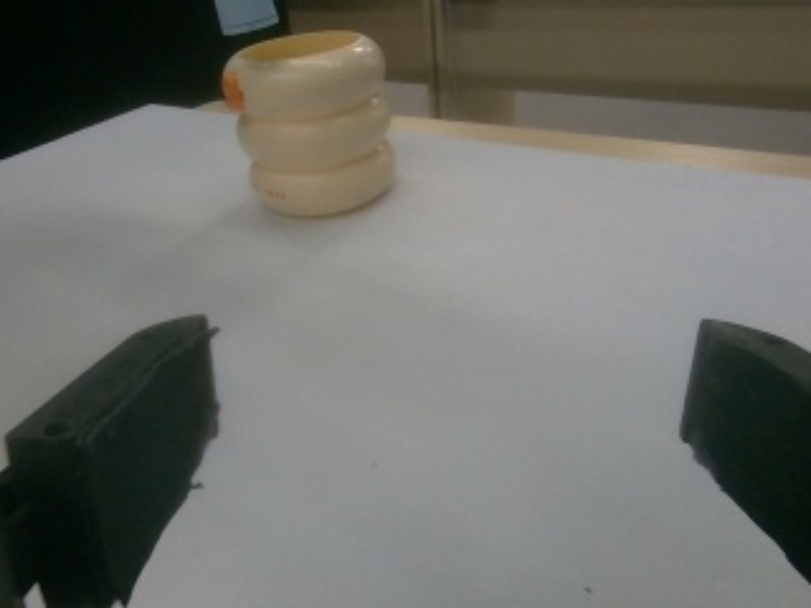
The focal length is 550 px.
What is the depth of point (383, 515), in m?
0.187
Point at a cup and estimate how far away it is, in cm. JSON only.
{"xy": [302, 82], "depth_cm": 31.1}
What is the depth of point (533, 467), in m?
0.197
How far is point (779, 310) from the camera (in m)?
0.252
